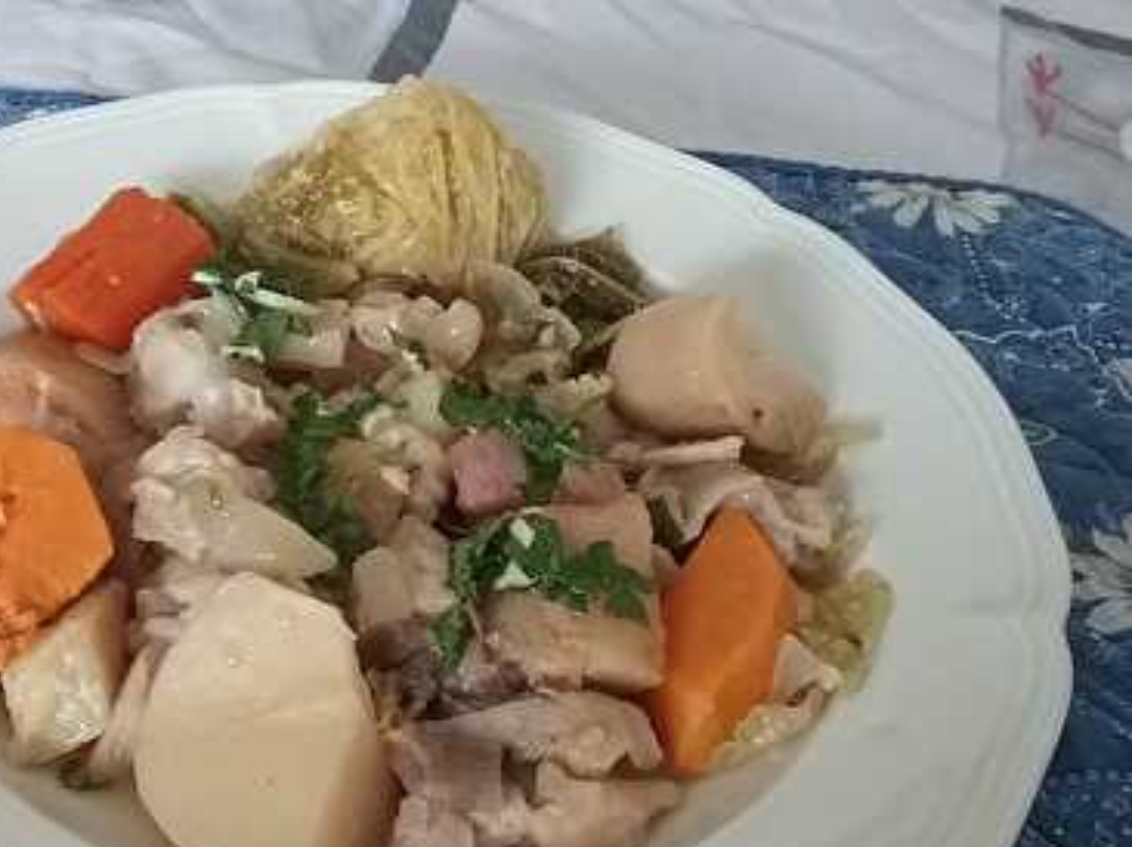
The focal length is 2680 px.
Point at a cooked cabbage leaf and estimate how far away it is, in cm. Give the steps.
Pixel: (397, 193)
Edge pixels: (239, 211), (539, 174)
Apparent span = sqrt((539 - 239)^2 + (211 - 174)^2) = 302 px
Physical span ≈ 6.7 cm
Depth = focal length * physical span / apparent span = 2680 * 6.7 / 302 = 59.5 cm
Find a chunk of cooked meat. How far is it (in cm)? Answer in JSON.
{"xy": [35, 397], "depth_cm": 54.2}
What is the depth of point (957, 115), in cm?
72.5
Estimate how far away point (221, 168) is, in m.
0.613
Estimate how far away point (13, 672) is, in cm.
50.2
